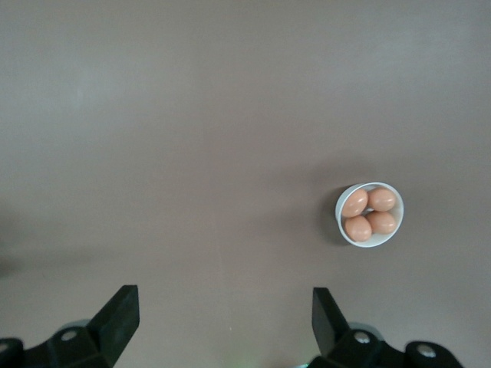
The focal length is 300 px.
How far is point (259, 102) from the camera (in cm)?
50.0
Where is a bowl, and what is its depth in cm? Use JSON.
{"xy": [377, 239], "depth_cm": 53.0}
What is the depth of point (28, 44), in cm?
44.8
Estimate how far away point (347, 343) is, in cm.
10.2
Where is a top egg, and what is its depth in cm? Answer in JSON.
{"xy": [380, 197], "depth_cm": 51.0}
